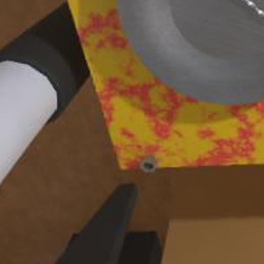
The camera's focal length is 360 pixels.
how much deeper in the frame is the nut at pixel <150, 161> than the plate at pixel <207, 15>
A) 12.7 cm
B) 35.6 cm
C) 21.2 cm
A)

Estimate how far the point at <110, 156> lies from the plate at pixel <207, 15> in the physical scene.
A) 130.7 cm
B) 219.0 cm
A)

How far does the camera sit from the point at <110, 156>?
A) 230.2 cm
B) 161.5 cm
B)

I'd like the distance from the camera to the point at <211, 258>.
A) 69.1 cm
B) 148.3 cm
A)

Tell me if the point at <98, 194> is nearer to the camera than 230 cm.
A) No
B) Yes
B)

